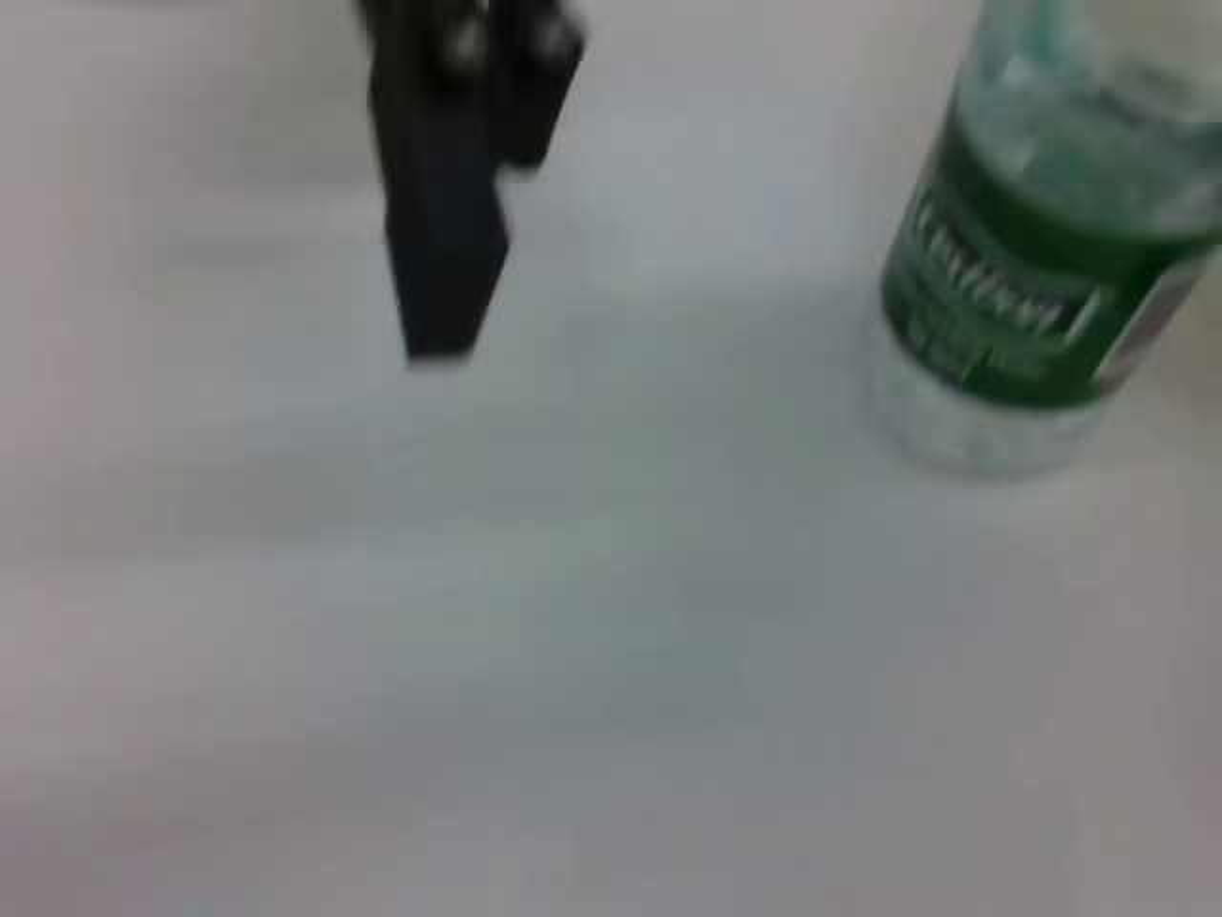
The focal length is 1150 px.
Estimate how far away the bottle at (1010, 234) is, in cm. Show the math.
True span: about 5.6 cm
Endpoints: (911, 197), (1182, 300)
Span in the image = sqrt((1182 - 911)^2 + (300 - 197)^2) = 290 px
Depth = focal length * true span / span in the image = 1150 * 5.6 / 290 = 22.2 cm
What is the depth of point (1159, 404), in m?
0.284
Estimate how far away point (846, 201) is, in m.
0.312
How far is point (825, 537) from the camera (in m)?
0.259
